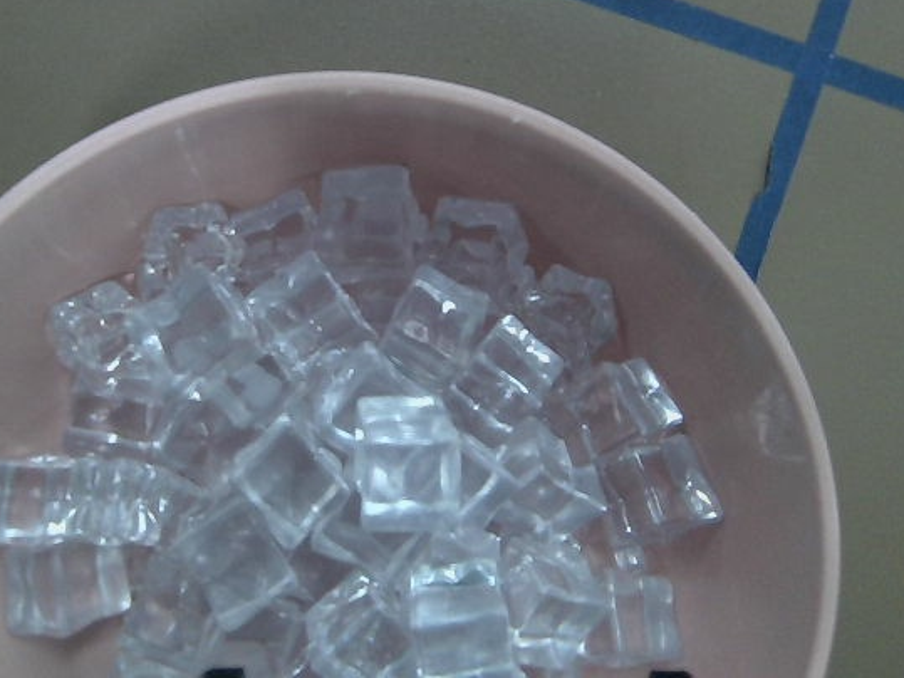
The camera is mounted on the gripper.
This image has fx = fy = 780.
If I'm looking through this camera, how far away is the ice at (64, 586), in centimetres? 19.5 centimeters
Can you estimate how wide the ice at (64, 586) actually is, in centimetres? 2.9 centimeters
